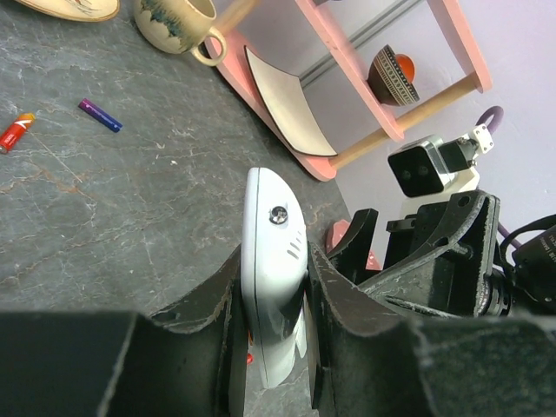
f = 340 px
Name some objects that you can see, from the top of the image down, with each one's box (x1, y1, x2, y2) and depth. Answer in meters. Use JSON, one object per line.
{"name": "beige ceramic mug", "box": [134, 0, 227, 66], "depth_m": 0.442}
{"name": "pink wooden shelf rack", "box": [217, 0, 492, 181], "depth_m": 0.498}
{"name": "pink plastic object", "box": [205, 30, 336, 182], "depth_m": 0.594}
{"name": "black patterned bowl", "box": [367, 45, 420, 106], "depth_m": 0.571}
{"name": "beige rectangular plate", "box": [245, 47, 337, 157], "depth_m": 0.680}
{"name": "orange ball", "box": [395, 54, 415, 83], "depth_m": 0.593}
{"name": "purple battery", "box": [78, 98, 122, 133], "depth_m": 0.337}
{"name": "red orange battery", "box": [0, 113, 36, 154], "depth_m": 0.266}

